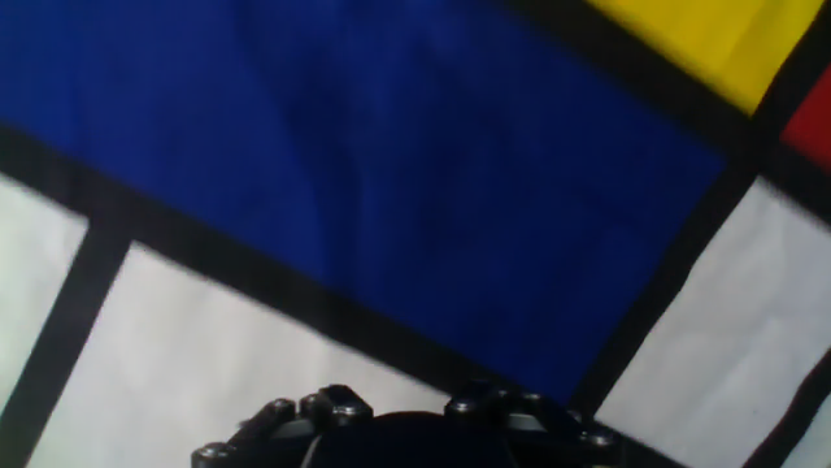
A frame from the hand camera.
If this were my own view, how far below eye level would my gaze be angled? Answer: Around 74°
